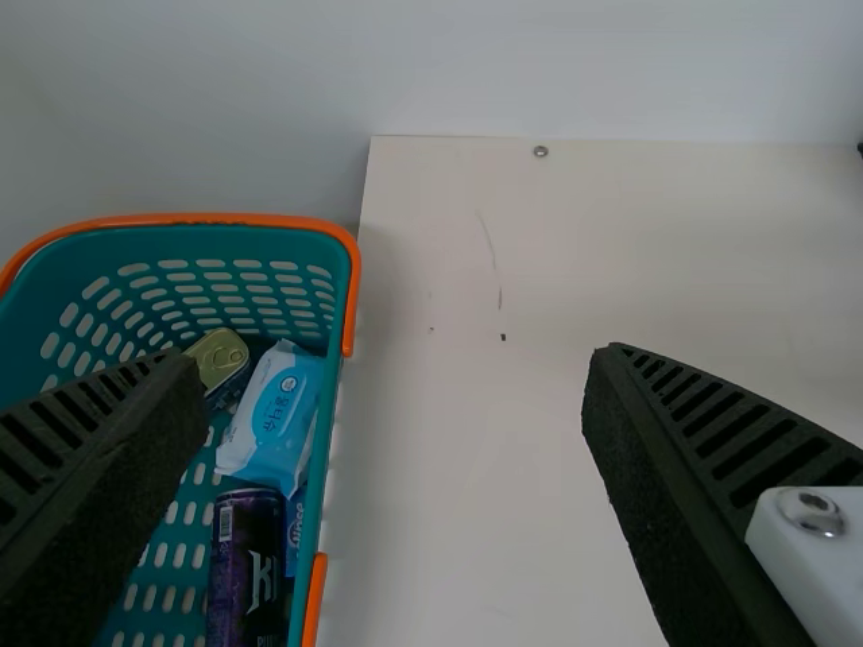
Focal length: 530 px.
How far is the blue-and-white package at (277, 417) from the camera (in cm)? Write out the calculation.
Actual size ≈ 13.4 cm
Edge pixels: (254, 481), (302, 349)
Apparent size = √((302 - 254)² + (481 - 349)²) = 140 px
Distance from the camera = focal length · actual size / apparent size = 530 · 13.4 / 140 = 50.7 cm
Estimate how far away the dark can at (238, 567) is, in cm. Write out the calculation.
Actual size ≈ 5.7 cm
Edge pixels: (211, 567), (282, 567)
Apparent size = 282 - 211 = 71 px
Distance from the camera = focal length · actual size / apparent size = 530 · 5.7 / 71 = 42.5 cm
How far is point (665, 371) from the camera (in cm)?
10.1
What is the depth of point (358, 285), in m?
0.381
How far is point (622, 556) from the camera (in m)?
0.346
